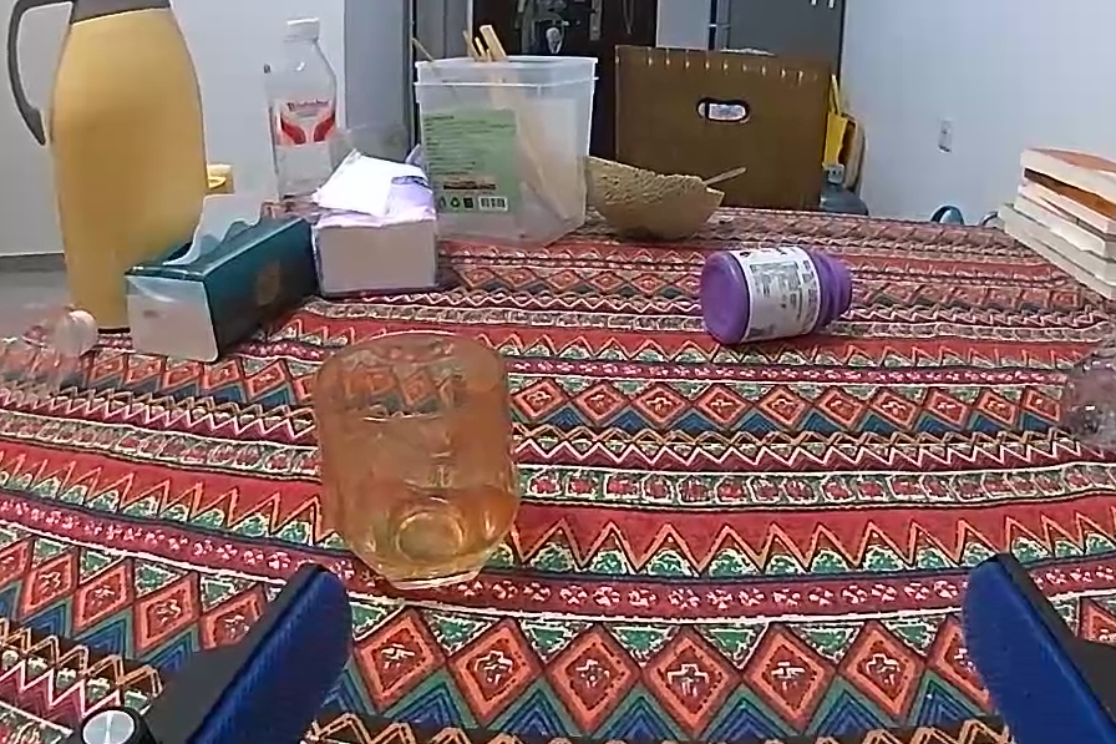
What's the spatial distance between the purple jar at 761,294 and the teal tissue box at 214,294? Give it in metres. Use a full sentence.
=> The direct distance between the purple jar at 761,294 and the teal tissue box at 214,294 works out to 0.366 meters.
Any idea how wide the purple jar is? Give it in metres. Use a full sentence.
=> The width of the purple jar is 0.060 meters.
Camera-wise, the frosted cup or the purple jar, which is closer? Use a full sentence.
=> Of the frosted cup and the purple jar, the lower depth value goes to the frosted cup.
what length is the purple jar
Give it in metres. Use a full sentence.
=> The overall length of the purple jar works out to 0.107 meters.
